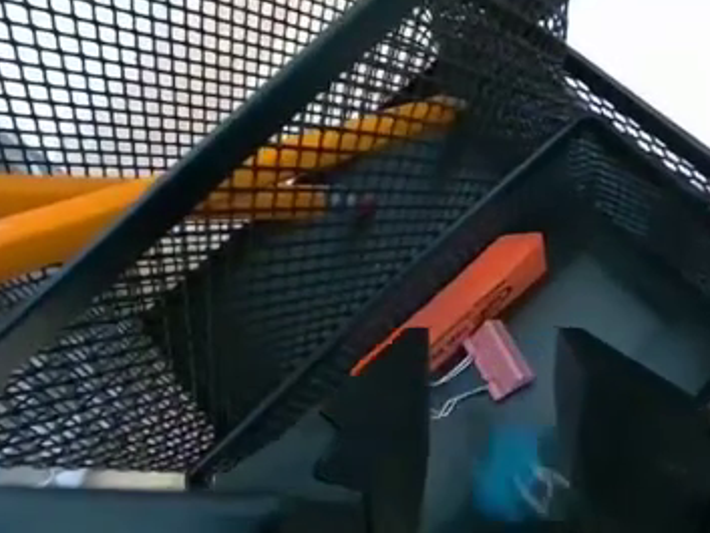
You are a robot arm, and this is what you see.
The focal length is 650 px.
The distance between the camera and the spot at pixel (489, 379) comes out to 0.143m.
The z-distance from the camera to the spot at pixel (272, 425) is 0.133m.
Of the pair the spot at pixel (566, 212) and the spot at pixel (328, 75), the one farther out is the spot at pixel (566, 212).
